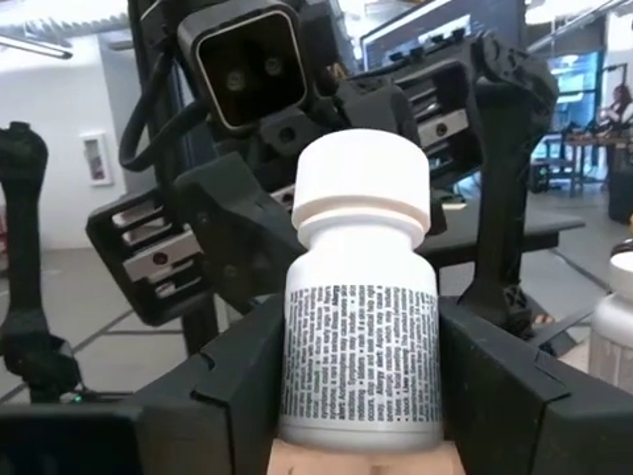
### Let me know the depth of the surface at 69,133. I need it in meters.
4.747

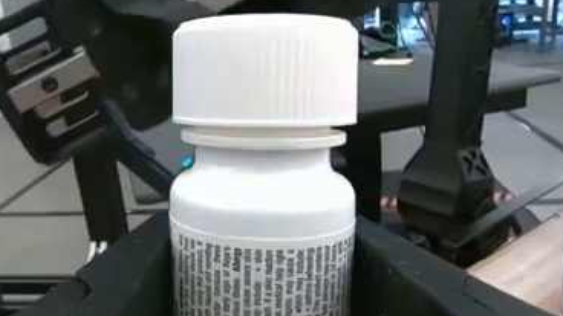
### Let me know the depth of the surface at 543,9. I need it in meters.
5.384

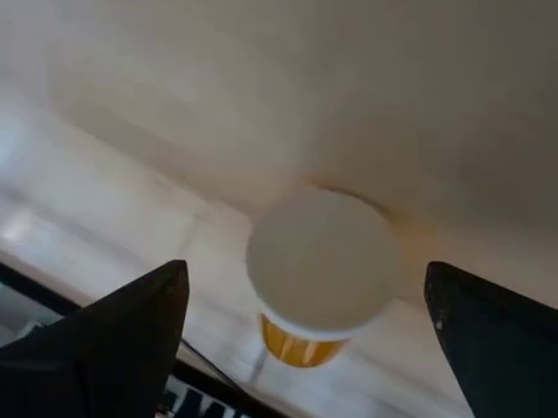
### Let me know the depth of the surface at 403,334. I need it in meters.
0.189

